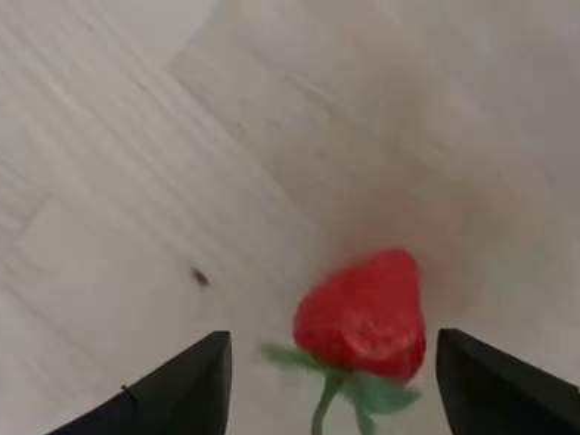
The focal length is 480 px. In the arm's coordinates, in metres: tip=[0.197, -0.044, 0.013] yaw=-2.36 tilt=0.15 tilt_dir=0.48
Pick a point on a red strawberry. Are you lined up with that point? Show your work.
Red strawberry: at (375, 300)
Spot straight below the gripper: (338, 301)
Gap right in the image ≈ 0.008 m
Gap up in the image ≈ 0.010 m
Image right, in the arm's axes = (cos(yaw), sin(yaw)) = (cos(-2.36), sin(-2.36)) = (-0.710, -0.704)
Image up, in the arm's axes = (-sin(yaw), cos(yaw)) = (0.704, -0.710)
Move = gap right * image right + gap up * image up = 0.008 * (-0.710, -0.704) + 0.010 * (0.704, -0.710) = (0.001, -0.013) m
Target = tip + move = (0.197, -0.044) + (0.001, -0.013) = (0.198, -0.057) m
Distance to move = sqrt(0.001^2 + (-0.013)^2) = 0.013 m
Lined up (within 0.02 m)? 0.013 < 0.02, so yes
